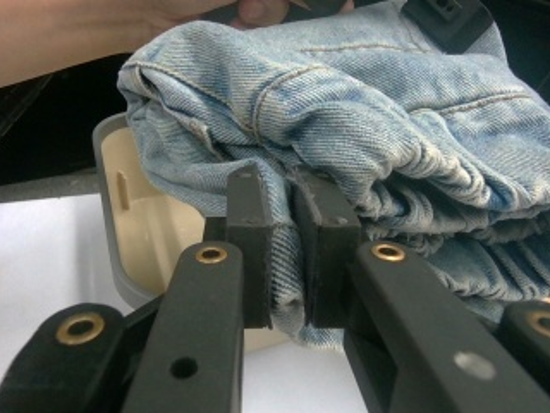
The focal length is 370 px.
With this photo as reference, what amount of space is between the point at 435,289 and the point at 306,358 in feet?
0.712

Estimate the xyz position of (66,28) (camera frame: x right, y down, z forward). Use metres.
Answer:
(-0.114, -0.097, 0.196)

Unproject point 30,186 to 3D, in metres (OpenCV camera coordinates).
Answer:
(-0.700, -0.057, 1.017)

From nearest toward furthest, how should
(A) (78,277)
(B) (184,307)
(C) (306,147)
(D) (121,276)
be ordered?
(B) (184,307)
(C) (306,147)
(D) (121,276)
(A) (78,277)

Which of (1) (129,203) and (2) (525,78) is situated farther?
(2) (525,78)

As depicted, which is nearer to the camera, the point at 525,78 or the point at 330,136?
the point at 330,136

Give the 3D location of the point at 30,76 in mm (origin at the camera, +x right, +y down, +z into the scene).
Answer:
(-142, -76, 207)

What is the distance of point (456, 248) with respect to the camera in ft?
0.470

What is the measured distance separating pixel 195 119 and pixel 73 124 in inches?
40.95

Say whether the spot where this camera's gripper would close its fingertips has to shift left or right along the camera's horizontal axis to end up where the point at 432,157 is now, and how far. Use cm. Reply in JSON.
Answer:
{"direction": "right", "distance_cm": 4.0}

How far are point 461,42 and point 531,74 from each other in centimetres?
111.6

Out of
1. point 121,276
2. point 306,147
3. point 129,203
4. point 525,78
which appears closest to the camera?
point 306,147

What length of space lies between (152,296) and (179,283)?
11.8cm

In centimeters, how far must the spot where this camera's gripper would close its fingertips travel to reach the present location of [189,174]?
3.4

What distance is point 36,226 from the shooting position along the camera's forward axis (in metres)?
0.298

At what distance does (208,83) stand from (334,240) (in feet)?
0.212

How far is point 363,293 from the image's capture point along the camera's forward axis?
72 mm

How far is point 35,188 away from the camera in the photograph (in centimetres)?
101.7

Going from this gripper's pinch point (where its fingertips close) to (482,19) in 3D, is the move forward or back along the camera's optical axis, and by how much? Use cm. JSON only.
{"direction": "forward", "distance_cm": 7.1}

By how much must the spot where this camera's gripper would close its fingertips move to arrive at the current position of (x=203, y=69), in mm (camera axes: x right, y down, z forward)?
(-23, -49, 1)

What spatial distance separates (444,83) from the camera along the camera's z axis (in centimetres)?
13.4

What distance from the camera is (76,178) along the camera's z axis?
1080 mm

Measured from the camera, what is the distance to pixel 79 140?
3.332ft

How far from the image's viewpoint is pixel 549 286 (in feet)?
0.460

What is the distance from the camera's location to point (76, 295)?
0.260 metres

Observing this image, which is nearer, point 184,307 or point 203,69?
point 184,307

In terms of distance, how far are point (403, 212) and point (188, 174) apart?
0.068m
